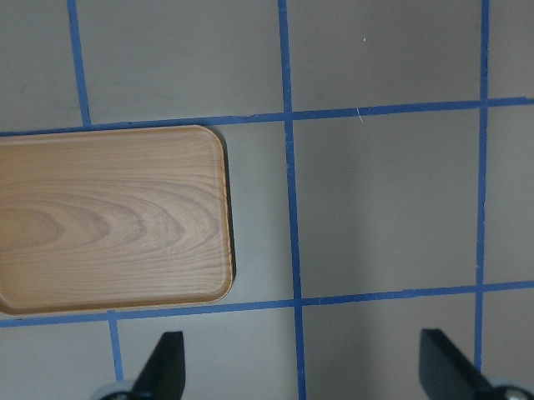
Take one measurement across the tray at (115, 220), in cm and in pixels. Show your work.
Real span ≈ 22.5 cm
Edges: (107, 131), (117, 307)
Span in pixels = sqrt((117 - 107)^2 + (307 - 131)^2) = 176 px
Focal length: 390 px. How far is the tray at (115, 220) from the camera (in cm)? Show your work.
Distance from the camera = focal length * real span / span in pixels = 390 * 22.5 / 176 = 49.9 cm
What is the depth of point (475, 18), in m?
0.46
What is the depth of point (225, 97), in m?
0.47
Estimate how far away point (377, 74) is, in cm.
47.1
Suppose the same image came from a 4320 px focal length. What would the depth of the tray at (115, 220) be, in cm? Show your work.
Distance from the camera = focal length * real span / span in pixels = 4320 * 22.5 / 176 = 552.3 cm
